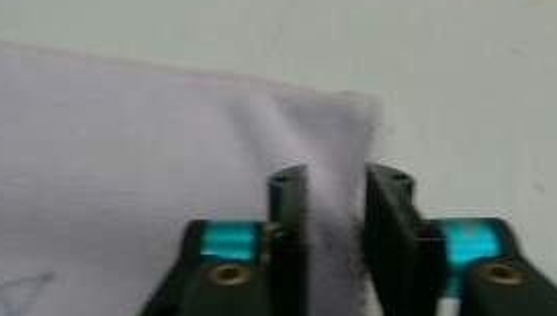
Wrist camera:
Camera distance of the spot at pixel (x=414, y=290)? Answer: around 2.9 inches
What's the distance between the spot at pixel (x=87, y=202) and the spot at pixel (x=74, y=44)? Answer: around 3.2 inches
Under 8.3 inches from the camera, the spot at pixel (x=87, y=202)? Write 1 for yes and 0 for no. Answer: 1
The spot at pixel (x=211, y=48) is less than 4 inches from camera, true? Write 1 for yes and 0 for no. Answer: 0
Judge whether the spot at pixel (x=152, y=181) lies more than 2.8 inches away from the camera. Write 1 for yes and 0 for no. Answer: 1
